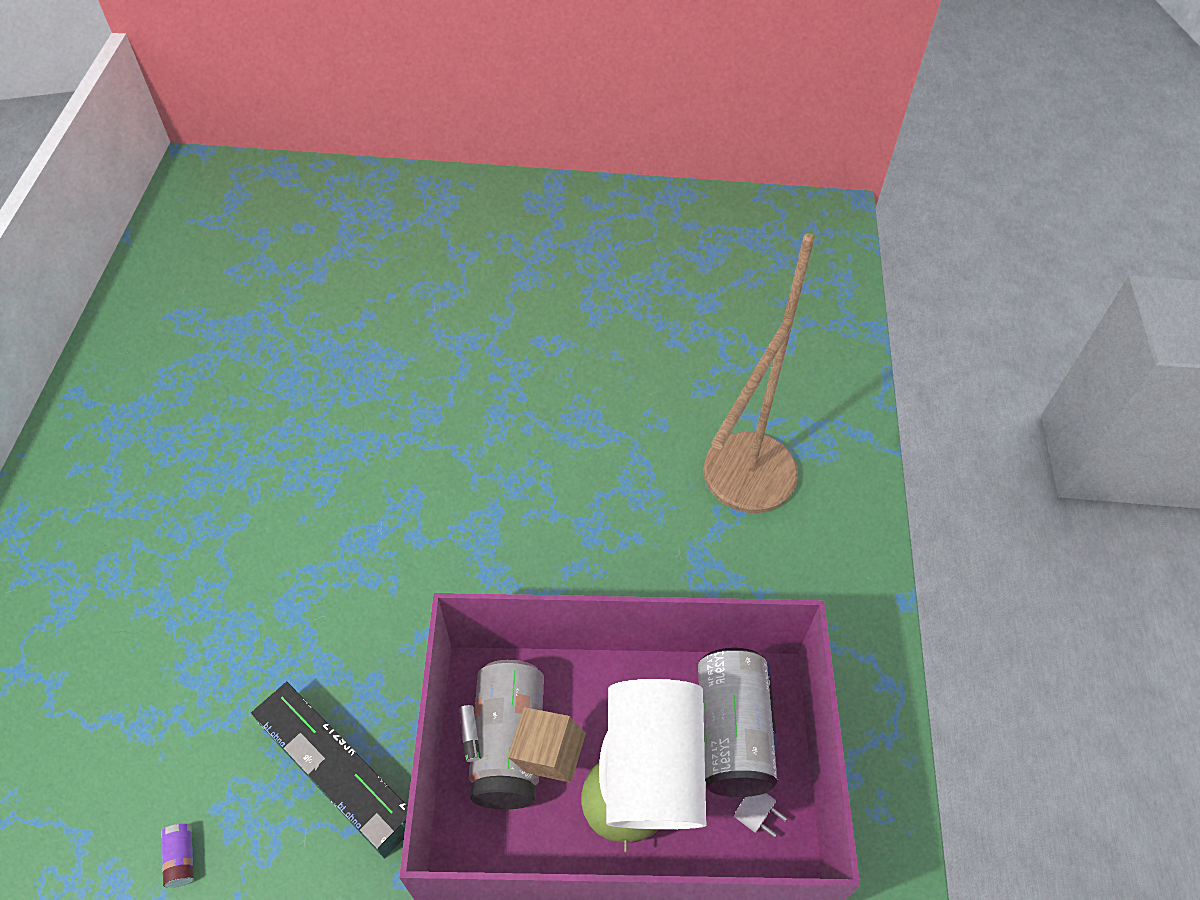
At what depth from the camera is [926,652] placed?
1854 millimetres

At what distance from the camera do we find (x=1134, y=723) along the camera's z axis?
5.847ft

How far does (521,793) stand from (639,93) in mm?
948

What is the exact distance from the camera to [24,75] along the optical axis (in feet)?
8.870

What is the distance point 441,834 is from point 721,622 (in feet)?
1.112

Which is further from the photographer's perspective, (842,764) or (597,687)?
(597,687)

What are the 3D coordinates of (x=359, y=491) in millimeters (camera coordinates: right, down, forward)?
(-283, 49, 1178)

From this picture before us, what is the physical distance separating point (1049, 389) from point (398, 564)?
5.451 ft

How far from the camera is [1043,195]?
101.75 inches

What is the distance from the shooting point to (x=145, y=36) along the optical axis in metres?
1.386

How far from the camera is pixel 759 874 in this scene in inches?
36.95

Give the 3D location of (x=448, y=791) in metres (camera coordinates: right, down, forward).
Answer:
(-0.148, 0.334, 0.978)

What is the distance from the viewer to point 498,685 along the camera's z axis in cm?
97.2

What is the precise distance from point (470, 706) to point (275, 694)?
20.4cm

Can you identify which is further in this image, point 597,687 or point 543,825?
point 597,687

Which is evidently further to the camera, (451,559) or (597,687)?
(451,559)

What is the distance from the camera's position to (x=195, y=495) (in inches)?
46.11
